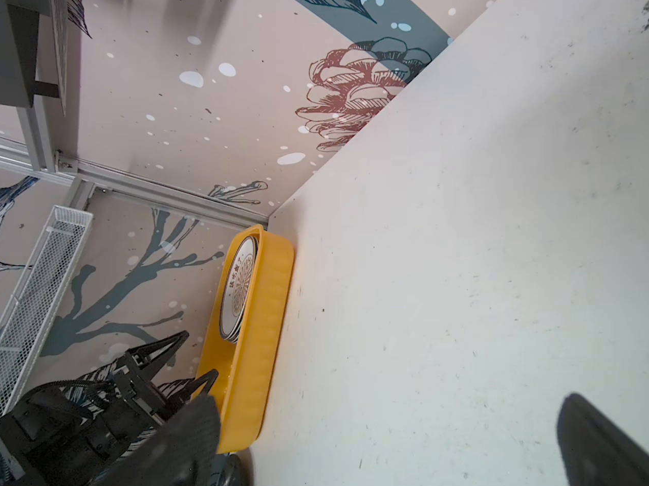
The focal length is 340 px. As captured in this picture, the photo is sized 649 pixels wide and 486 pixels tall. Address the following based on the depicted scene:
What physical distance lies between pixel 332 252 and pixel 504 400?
1.080 feet

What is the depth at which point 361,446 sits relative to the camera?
36.6cm

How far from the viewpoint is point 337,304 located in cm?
47.9

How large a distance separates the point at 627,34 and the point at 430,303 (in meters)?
0.250

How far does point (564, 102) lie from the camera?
23.0 centimetres

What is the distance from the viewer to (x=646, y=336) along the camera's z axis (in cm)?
16.3

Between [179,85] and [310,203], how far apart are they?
267mm

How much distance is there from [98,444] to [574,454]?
601 millimetres

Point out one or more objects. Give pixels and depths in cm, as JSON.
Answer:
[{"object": "bin", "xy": [265, 337], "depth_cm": 60.5}]

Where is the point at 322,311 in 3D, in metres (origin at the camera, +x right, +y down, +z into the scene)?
(0.002, 0.091, 0.512)

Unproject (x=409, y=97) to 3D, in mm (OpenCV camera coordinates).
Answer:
(114, -180, 431)

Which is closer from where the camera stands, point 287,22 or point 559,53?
point 559,53

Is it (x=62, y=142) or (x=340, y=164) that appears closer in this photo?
(x=340, y=164)

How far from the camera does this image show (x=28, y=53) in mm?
328

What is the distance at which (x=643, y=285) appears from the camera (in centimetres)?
16.8

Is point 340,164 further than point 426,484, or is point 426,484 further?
point 340,164

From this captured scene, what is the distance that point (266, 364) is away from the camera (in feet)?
1.978

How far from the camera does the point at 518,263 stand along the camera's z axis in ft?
0.790
